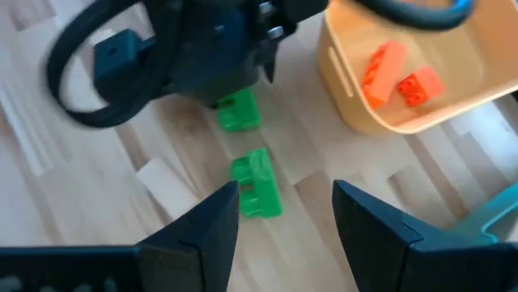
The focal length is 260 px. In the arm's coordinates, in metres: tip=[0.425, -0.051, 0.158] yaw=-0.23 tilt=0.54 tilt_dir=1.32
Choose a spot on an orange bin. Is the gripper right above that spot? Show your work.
Orange bin: at (463, 58)
Where the gripper would land: (272, 193)
Offset right in the picture ≈ 0.223 m
Offset up in the picture ≈ 0.156 m
Picture right, in the arm's axes = (cos(yaw), sin(yaw)) = (cos(-0.23), sin(-0.23)) = (0.974, -0.228)
Picture up, in the arm's axes = (-sin(yaw), cos(yaw)) = (0.228, 0.974)
Move = offset right × picture right + offset up × picture up = 0.223 × (0.974, -0.228) + 0.156 × (0.228, 0.974) = (0.253, 0.101) m
New position = tip + move = (0.425, -0.051) + (0.253, 0.101) = (0.678, 0.050) m
Distance to move = √(0.253² + 0.101²) = 0.272 m
Lined up (within 0.02 m)? 0.272 ≥ 0.02, so no
